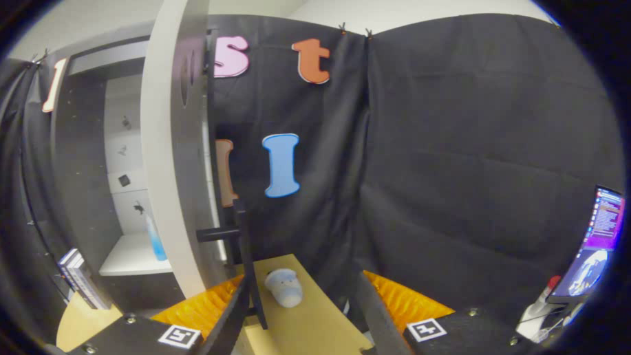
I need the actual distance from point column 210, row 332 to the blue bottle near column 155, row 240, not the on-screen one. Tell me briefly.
I'd say 0.503m.
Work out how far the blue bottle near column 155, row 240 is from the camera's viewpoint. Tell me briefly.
0.424m, roughly.
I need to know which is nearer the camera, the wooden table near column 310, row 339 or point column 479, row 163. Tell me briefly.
Should be the wooden table near column 310, row 339.
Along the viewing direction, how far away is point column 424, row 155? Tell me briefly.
It's about 0.786m away.
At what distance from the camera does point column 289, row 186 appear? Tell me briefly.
Depth: 1.035m.
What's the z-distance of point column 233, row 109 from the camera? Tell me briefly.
It's roughly 0.843m from the lens.
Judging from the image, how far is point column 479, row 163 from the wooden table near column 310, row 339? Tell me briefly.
Roughly 0.795m.
